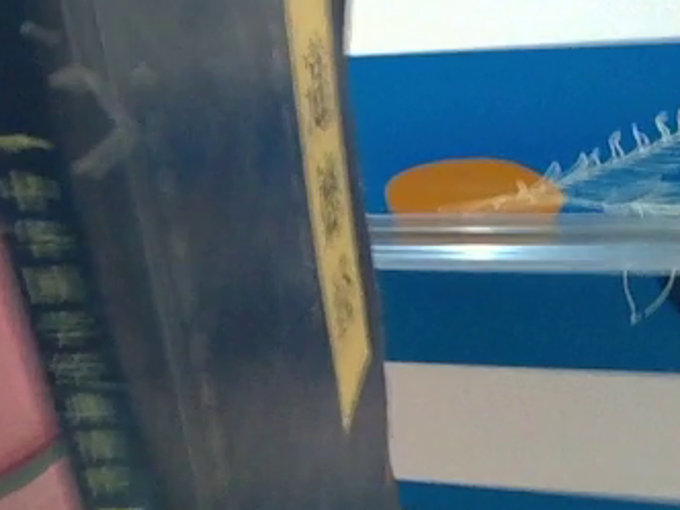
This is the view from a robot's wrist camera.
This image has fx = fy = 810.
Between the spot at (496, 474) and the spot at (418, 66), which is at greater depth?
Answer:
the spot at (496, 474)
The spot at (496, 445) vs the spot at (187, 171): is the first one farther from the camera? Write 1 for yes and 0 for no.
Answer:
1
What is the true 3D distance from the spot at (511, 171) to the spot at (187, 171)?
Answer:
667 mm
Could you work out the distance between the spot at (60, 236) and the spot at (418, 66)?
Answer:
556 mm
If I'm looking through this camera, how far away is the spot at (511, 171)?
Answer:
716 mm
